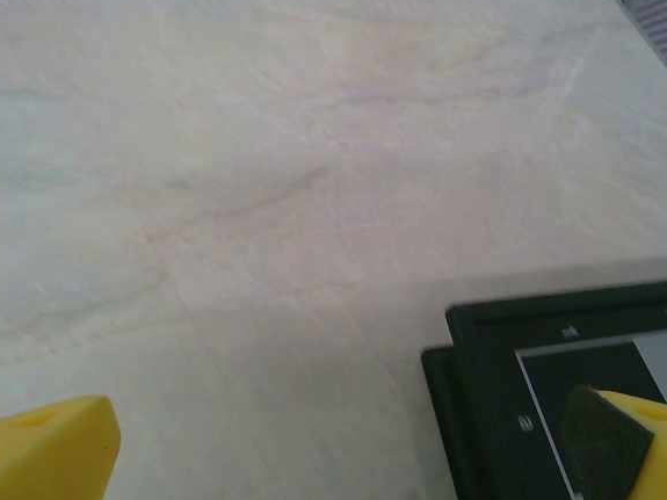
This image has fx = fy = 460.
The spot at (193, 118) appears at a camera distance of 0.25 m.
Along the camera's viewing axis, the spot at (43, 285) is 0.19 m out.
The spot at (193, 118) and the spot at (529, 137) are 0.19 m apart.
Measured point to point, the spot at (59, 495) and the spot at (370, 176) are 0.19 m apart.
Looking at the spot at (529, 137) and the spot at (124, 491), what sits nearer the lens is the spot at (124, 491).
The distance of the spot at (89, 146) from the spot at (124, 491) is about 0.17 m.
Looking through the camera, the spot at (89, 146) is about 0.24 m away.
